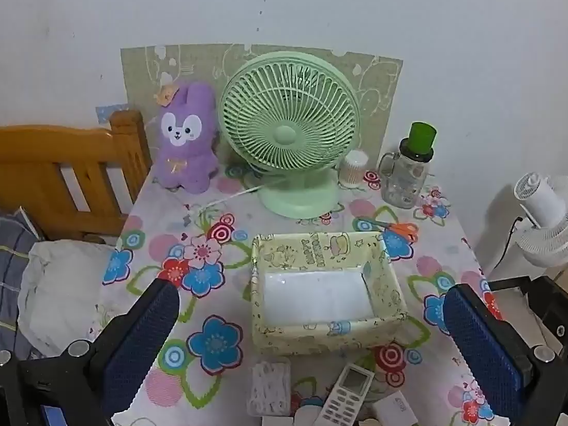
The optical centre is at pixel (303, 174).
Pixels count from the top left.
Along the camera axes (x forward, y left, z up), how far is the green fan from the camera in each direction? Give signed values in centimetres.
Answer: [43.3, 2.7, 10.5]
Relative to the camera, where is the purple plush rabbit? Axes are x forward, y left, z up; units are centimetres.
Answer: [60.7, 24.9, 5.4]
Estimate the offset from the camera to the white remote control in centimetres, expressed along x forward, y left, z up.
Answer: [32.5, -3.9, -27.0]
